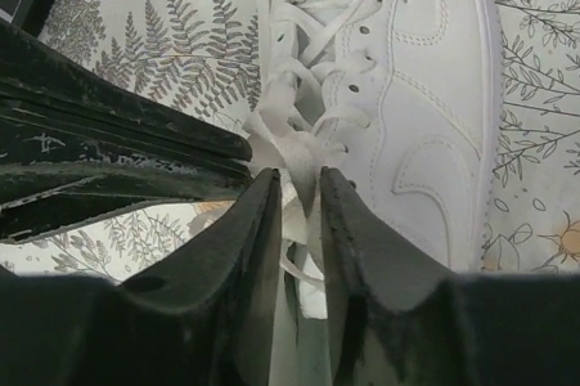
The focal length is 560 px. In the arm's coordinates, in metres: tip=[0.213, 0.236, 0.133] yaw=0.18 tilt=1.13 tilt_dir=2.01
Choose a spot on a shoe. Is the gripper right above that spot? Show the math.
Shoe: pixel (378, 107)
Where the gripper would land: (306, 182)
Offset right in the image ≈ 0.004 m
Offset up in the image ≈ 0.029 m
Image right, in the arm's axes = (cos(yaw), sin(yaw)) = (cos(0.18), sin(0.18)) = (0.984, 0.179)
Image up, in the arm's axes = (-sin(yaw), cos(yaw)) = (-0.179, 0.984)
Move = offset right × image right + offset up × image up = 0.004 × (0.984, 0.179) + 0.029 × (-0.179, 0.984) = (-0.001, 0.029) m
New position = tip + move = (0.213, 0.236) + (-0.001, 0.029) = (0.212, 0.265) m
Length of the move = √((-0.001)² + 0.029²) = 0.029 m
Lined up (within 0.02 m)? 0.029 ≥ 0.02, so no
